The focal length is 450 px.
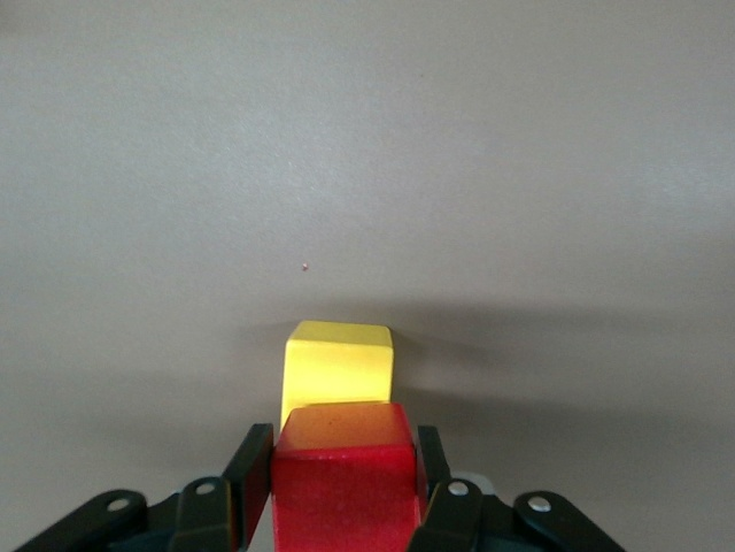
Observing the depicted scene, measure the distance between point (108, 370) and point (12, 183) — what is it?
0.376 ft

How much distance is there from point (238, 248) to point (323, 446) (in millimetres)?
135

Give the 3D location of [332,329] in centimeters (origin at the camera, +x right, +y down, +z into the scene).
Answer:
(-2.0, 2.5, 23.4)

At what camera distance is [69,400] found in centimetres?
25.4

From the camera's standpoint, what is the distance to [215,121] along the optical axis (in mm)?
239

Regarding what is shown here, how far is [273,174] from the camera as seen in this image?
0.796ft

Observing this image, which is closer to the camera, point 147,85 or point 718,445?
point 147,85

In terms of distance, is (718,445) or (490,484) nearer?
(490,484)

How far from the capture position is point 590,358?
25.8cm

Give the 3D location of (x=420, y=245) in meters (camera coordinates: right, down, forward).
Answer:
(0.028, -0.020, 0.249)

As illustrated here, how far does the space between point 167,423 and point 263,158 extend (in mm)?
162

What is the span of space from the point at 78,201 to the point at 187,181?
2.42 inches

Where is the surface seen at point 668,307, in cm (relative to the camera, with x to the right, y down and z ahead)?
(17.3, 1.5, 25.6)

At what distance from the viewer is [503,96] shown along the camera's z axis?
9.46 inches

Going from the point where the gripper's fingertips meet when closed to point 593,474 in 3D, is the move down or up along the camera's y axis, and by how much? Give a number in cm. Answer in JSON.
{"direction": "down", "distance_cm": 5.4}

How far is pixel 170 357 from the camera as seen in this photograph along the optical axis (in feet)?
0.829

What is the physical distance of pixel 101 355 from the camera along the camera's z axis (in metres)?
0.252

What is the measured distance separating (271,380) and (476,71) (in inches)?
8.06

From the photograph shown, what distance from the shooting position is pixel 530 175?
0.246m

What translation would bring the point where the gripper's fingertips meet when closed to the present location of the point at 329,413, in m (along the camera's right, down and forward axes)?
(-0.006, -0.009, 0.013)

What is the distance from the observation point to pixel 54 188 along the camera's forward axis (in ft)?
0.791

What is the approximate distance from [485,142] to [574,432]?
0.177m

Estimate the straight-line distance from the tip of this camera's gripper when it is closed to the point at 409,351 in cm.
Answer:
9.9

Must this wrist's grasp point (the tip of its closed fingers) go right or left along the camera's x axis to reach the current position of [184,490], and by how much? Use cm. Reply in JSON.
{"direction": "left", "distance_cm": 3.8}
